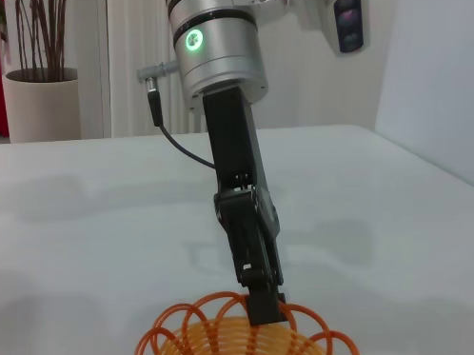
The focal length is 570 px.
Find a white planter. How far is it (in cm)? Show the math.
Pixel: (43, 111)
Edges: (6, 107), (78, 103)
Apparent span = √((78 − 6)² + (107 − 103)²) = 72 px
Actual span ≈ 30.5 cm
Distance from the camera = focal length × actual span ÷ apparent span = 570 × 30.5 ÷ 72 = 241.5 cm
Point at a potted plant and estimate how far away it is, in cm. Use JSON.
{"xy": [41, 90], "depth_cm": 238.9}
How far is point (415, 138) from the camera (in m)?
0.79
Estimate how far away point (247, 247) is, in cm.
35.1
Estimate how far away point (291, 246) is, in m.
0.54
